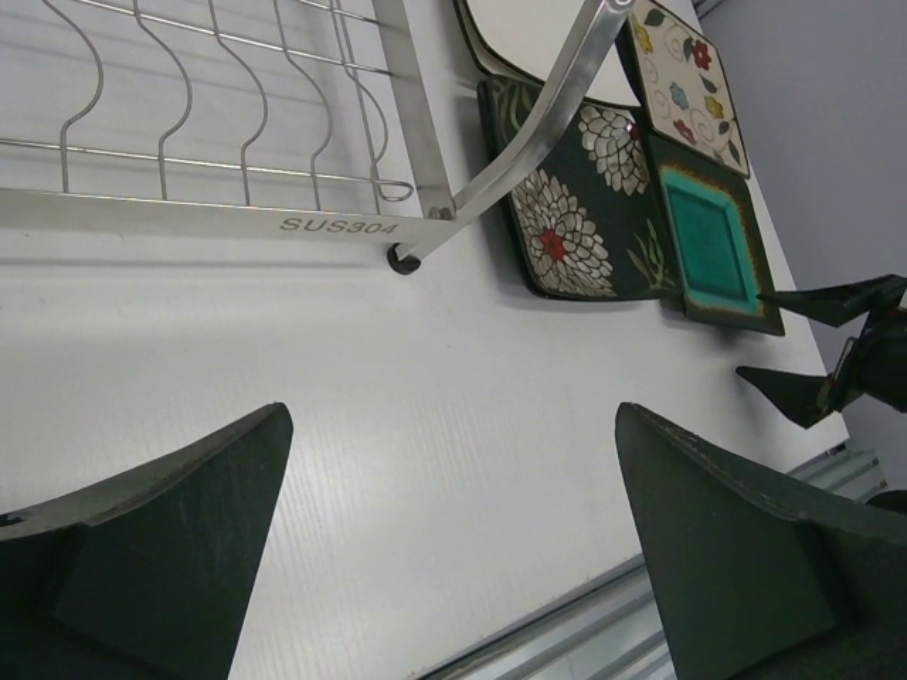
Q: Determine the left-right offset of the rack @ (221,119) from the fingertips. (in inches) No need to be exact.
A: Should be 6 inches to the left.
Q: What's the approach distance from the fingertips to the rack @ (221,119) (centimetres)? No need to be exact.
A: The rack @ (221,119): 24 centimetres.
